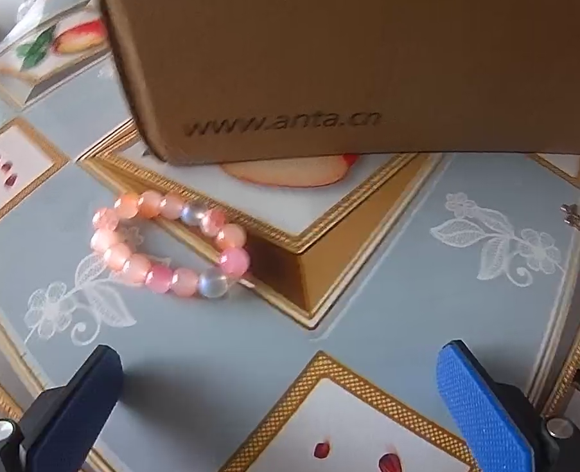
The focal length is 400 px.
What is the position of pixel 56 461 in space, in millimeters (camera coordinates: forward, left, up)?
(64, 50, -49)

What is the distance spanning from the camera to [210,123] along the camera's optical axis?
5.58 inches

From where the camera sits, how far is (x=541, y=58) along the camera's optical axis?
0.121 meters

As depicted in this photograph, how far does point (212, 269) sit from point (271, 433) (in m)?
0.055

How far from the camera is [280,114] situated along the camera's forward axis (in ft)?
0.463

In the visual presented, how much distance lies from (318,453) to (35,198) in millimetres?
154

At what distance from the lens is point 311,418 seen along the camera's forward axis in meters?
0.103

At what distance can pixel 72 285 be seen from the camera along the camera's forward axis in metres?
0.128

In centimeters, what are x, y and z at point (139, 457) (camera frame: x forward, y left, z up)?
(9.6, 4.3, -6.4)

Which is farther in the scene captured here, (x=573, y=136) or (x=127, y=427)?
(x=573, y=136)

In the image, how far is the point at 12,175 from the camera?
0.159 meters

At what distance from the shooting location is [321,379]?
11.0cm

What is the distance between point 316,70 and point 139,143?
0.299ft

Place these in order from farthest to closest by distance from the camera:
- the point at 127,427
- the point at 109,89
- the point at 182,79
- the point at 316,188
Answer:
the point at 109,89, the point at 316,188, the point at 182,79, the point at 127,427

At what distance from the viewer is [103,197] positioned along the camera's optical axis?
152 mm

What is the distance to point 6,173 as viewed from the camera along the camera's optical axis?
160 mm

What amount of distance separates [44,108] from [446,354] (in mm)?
233

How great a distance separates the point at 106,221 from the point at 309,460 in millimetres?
109

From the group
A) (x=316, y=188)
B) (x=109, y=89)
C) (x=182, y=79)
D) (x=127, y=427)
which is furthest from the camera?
(x=109, y=89)

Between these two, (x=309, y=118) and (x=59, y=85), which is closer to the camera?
(x=309, y=118)

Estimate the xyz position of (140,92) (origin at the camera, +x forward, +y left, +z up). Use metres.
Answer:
(0.127, 0.053, 0.051)

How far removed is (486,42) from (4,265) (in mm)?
204

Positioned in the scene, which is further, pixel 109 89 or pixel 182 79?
pixel 109 89
